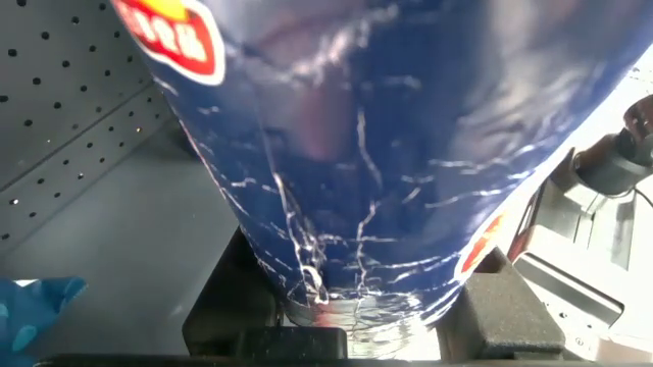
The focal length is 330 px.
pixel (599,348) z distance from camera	11.9 in
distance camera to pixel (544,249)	13.5 in
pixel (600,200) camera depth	14.9 in
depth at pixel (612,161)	14.0 in
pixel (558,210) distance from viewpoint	15.2 in
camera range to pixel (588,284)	12.8 in
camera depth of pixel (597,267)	13.1 in
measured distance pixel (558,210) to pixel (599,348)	5.8 in
